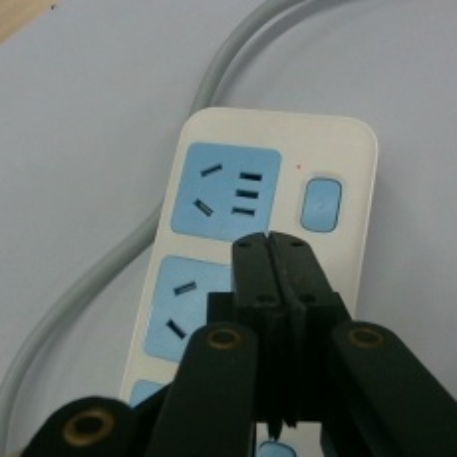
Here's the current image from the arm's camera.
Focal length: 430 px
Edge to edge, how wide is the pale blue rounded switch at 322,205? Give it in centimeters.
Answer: 1.1 centimeters
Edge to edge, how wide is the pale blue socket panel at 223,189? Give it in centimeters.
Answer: 3.4 centimeters
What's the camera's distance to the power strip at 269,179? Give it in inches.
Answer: 5.8 inches
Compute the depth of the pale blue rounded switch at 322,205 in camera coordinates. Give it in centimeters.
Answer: 14.1 centimeters
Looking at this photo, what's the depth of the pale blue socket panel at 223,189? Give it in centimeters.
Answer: 15.0 centimeters
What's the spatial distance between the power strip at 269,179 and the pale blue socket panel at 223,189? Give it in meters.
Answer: 0.016 meters
